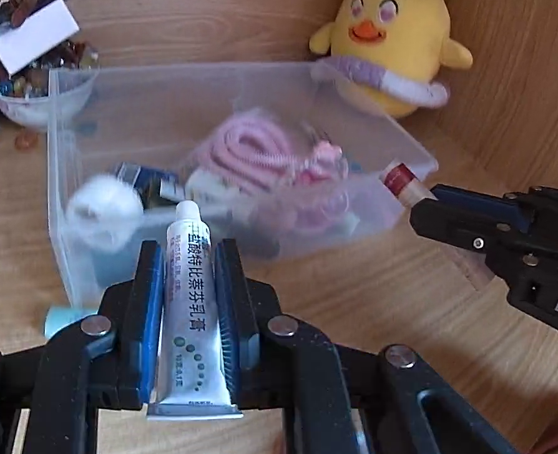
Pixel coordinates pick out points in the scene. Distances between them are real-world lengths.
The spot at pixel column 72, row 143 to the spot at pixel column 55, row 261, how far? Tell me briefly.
I'd say 10.7 cm.

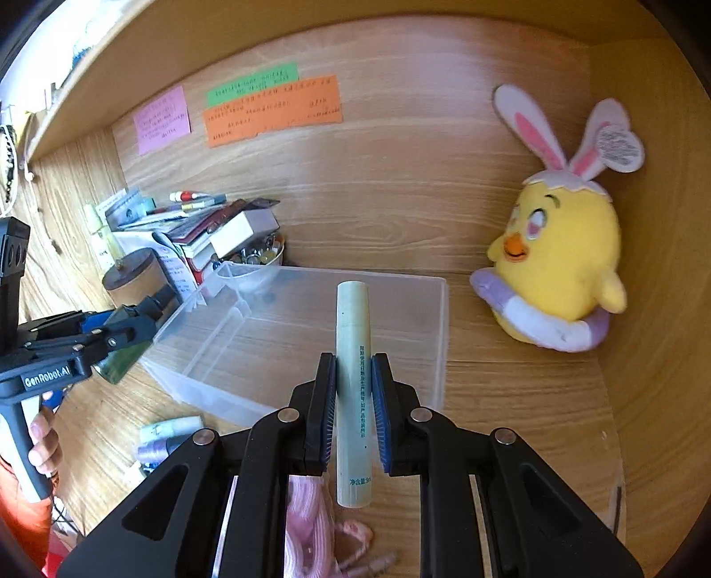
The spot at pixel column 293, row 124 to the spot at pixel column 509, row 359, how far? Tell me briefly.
I'd say 37.1 cm.

